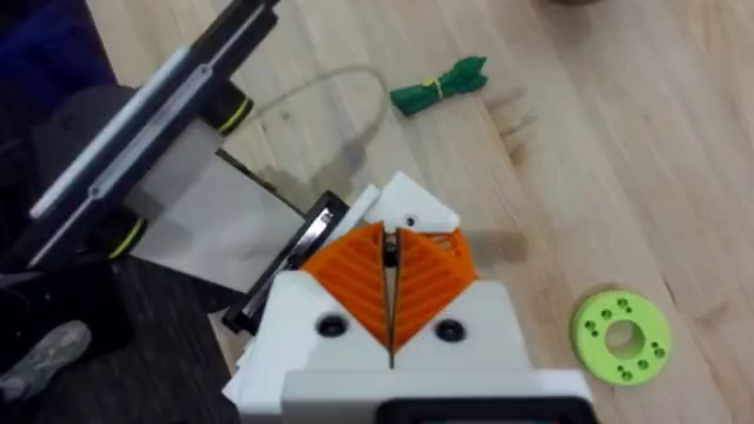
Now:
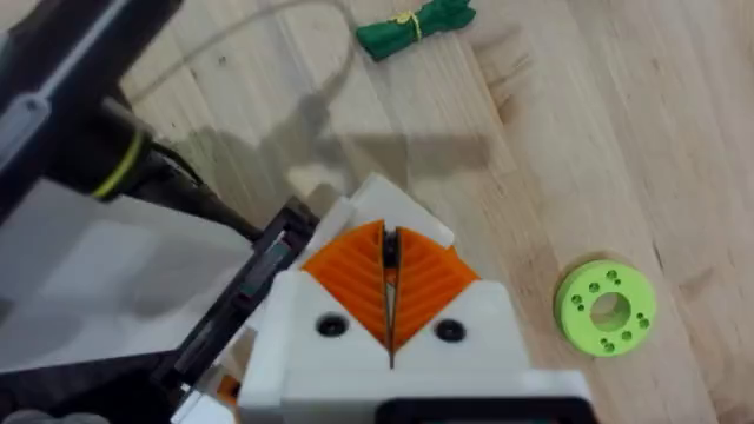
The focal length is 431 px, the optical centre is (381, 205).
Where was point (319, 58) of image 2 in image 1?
[361, 114]
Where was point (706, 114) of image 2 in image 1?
[699, 160]
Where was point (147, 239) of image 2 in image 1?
[239, 189]
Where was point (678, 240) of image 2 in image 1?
[686, 274]
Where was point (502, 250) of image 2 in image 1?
[518, 278]
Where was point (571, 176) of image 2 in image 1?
[579, 212]
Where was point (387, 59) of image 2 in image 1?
[415, 115]
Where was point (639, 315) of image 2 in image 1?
[653, 344]
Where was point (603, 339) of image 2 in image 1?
[620, 367]
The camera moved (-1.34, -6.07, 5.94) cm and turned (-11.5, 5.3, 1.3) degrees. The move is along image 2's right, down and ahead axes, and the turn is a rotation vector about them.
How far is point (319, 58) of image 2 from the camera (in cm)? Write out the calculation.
Match in image 1: (361, 114)
Lens distortion: small
Without the rotation = (361, 114) rotated by (11.5, -5.3, -1.3) degrees = (315, 18)
Disparity in y = 18 - 58 = -40 px
Pixels from centre = 18 - 205 = -187 px
Depth = (focal length · move down - pixels from centre · move ahead) / disparity = (431 · (-6.07) - (-187) · 5.94) / (-40) = (-2616.17 - (-1110.78)) / (-40) = -1505.39 / (-40) = 37.6 cm
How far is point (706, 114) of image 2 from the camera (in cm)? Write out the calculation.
Match in image 1: (699, 160)
Lens distortion: small
Without the rotation = (699, 160) rotated by (11.5, -5.3, -1.3) degrees = (651, 68)
Disparity in x = 651 - 706 = -55 px
Pixels from centre = 651 - 381 = 270 px
Depth = (focal length · move right - pixels from centre · move ahead) / disparity = (431 · (-1.34) - 270 · 5.94) / (-55) = (-577.54 - 1603.8) / (-55) = -2181.34 / (-55) = 39.7 cm
